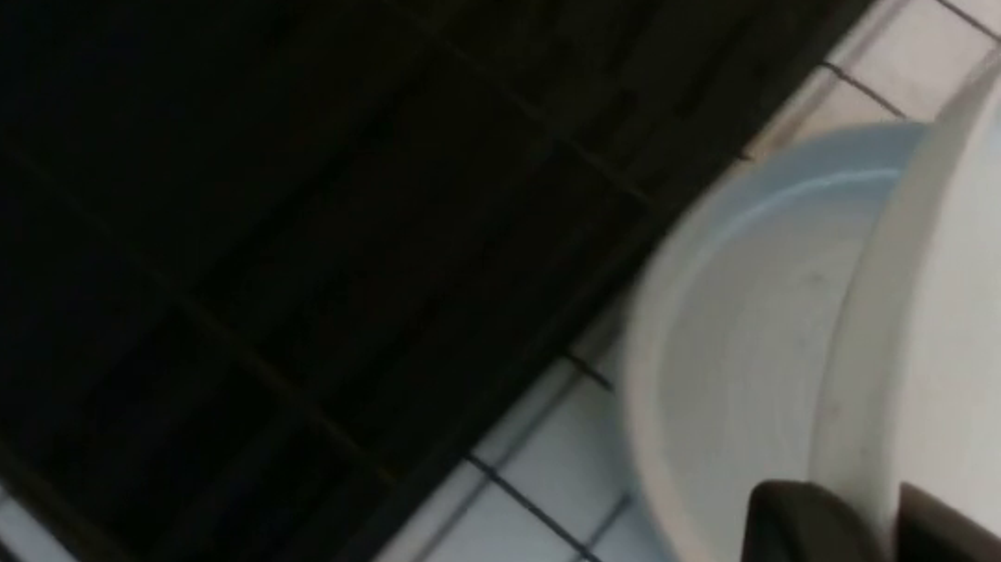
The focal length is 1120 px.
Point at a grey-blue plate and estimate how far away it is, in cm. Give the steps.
Location: (723, 383)
Edges: (665, 545), (805, 142)
Size in pixels = sqrt((805 - 665)^2 + (545 - 142)^2) = 427 px
Actual size: about 14.2 cm
Depth = focal length * actual size / size in pixels = 1120 * 14.2 / 427 = 37.2 cm
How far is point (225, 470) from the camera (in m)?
0.371
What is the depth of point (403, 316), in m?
0.384
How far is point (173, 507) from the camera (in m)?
0.368
